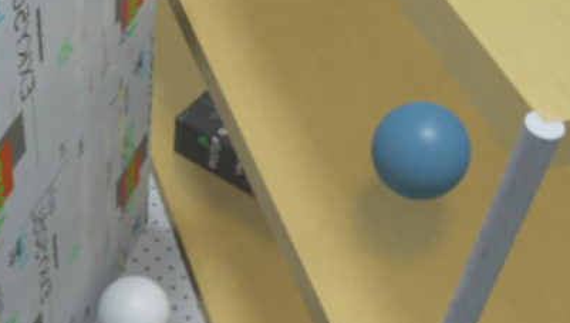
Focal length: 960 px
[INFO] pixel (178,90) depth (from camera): 65.8 centimetres
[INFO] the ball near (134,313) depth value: 50.7 centimetres
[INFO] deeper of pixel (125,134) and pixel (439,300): pixel (125,134)
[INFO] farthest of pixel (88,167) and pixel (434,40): pixel (88,167)
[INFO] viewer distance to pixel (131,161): 51.6 centimetres
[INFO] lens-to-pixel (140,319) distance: 50.7 centimetres
